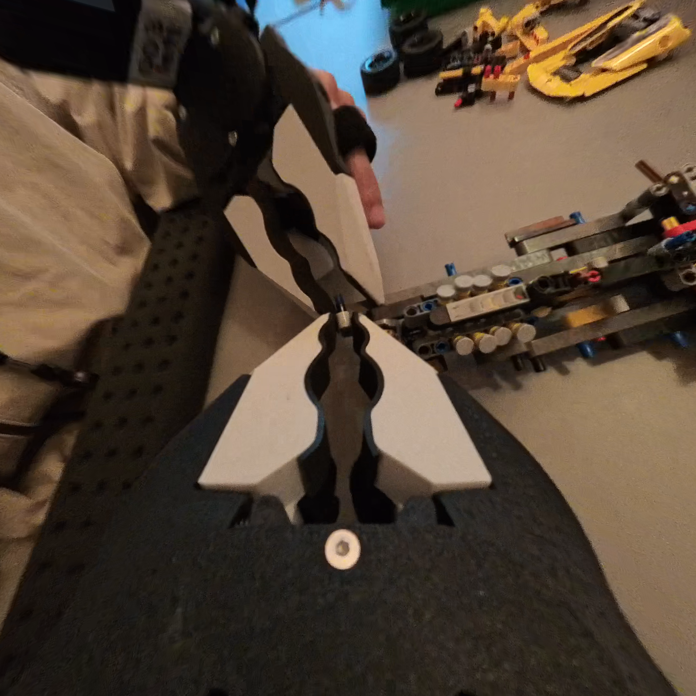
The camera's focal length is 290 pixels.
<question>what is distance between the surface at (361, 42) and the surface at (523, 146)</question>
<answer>33.2cm</answer>
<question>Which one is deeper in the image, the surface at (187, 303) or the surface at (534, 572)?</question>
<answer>the surface at (187, 303)</answer>
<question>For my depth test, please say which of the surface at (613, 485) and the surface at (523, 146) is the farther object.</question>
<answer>the surface at (523, 146)</answer>
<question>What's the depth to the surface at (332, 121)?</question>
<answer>13.5cm</answer>
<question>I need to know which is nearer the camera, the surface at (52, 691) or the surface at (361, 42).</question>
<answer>the surface at (52, 691)</answer>
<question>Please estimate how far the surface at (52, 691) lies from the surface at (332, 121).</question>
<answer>18.1cm</answer>
